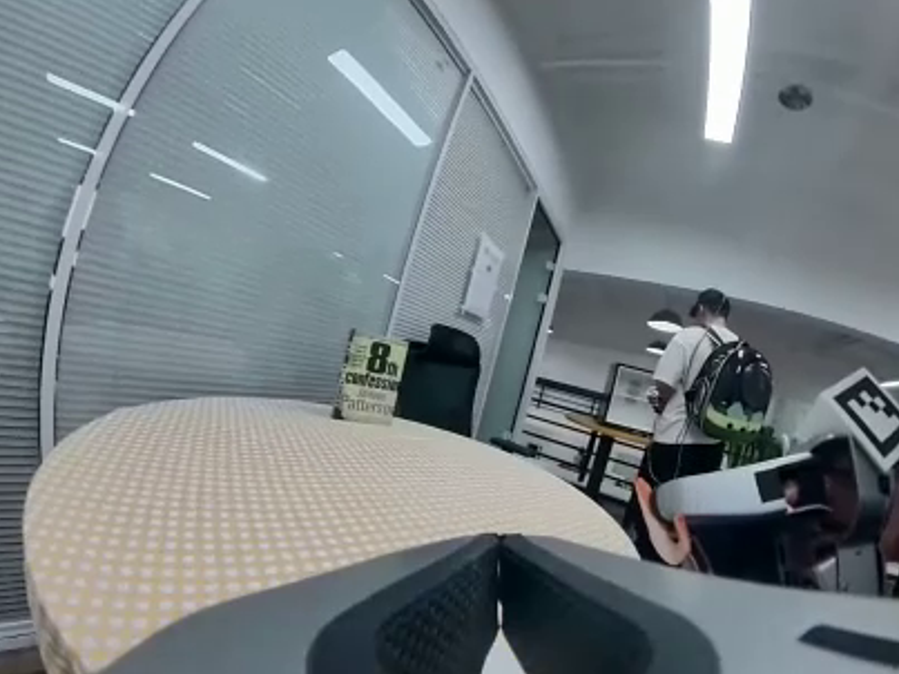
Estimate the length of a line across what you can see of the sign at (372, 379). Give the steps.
Actual size ≈ 15.9 cm
Endpoints: (342, 374), (399, 385)
Apparent size = √((399 − 342)² + (385 − 374)²) = 58 px
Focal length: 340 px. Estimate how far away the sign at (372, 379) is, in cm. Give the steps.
Distance from the camera = focal length × actual size / apparent size = 340 × 15.9 / 58 = 93.2 cm
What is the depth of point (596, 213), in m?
2.996
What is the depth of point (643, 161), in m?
2.816
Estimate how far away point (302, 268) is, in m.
0.955
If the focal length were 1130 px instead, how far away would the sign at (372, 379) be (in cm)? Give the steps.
Distance from the camera = focal length × actual size / apparent size = 1130 × 15.9 / 58 = 309.8 cm
